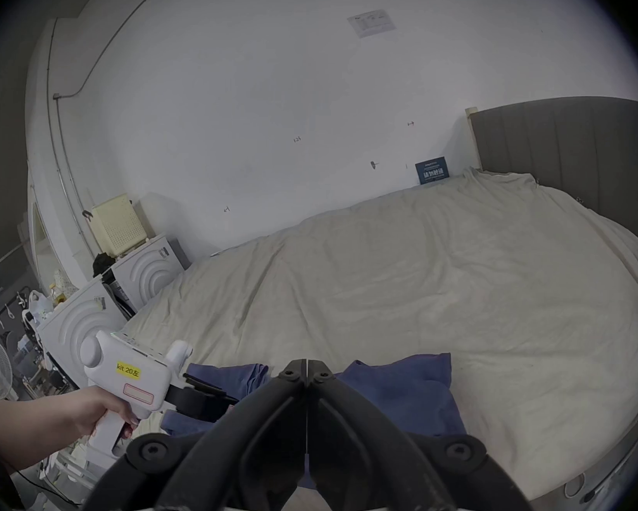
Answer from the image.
Query: Tell me the distance between the camera and point 159,131.
Result: Approximately 1197 mm.
Query: Please report how much more distance separates the camera from point 130,157 than from point 320,427.
Result: Estimated 1260 mm.
Query: Which one is more distant from the lens: point 153,286 or point 187,366?
Result: Point 153,286 sits farther back.
Query: What's the camera depth reading for point 321,370?
Result: Point 321,370 sits about 95 mm away.
Query: Estimate the distance from the camera to point 264,269.
Result: It's 766 mm away.
